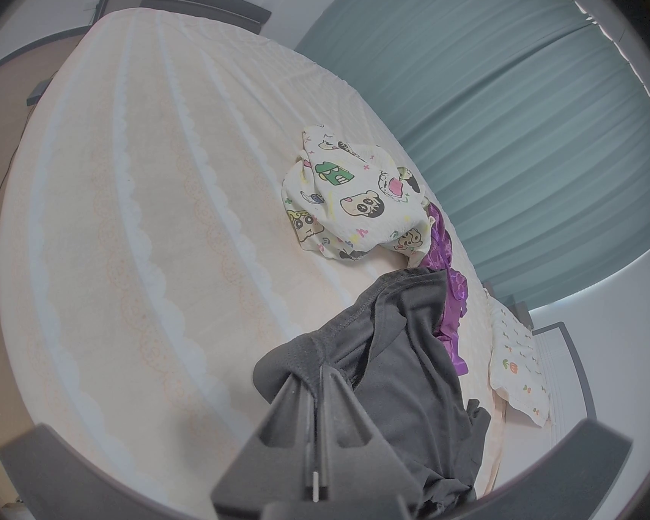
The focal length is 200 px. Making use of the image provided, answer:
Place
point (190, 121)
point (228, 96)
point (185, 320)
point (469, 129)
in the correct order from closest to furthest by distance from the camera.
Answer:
1. point (185, 320)
2. point (190, 121)
3. point (228, 96)
4. point (469, 129)

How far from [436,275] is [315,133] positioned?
0.293 meters

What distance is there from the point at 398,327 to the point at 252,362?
18.2cm

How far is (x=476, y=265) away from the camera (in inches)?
51.10

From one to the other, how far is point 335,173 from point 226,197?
5.19 inches

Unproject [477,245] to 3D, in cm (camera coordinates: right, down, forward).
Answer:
(113.3, -11.7, 125.3)

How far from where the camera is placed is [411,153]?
1340mm

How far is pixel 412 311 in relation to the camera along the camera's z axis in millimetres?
254

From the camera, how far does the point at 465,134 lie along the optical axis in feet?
3.492

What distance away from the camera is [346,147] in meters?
0.297

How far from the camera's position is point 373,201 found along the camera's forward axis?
0.210m

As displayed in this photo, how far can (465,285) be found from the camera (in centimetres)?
37.9

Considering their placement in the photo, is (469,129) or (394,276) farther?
(469,129)

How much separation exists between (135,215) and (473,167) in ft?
5.447

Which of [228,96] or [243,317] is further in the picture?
[228,96]

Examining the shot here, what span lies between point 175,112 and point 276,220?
18.7 centimetres

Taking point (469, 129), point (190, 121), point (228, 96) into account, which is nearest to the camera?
point (190, 121)

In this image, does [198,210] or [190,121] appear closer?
[198,210]

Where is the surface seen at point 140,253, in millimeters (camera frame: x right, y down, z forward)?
(-127, -6, 103)

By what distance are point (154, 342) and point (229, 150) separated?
205 mm

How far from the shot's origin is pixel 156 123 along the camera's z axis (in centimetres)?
14.1

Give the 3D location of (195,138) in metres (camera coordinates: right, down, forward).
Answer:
(-0.138, -0.135, 0.169)

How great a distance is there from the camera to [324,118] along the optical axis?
0.417 m
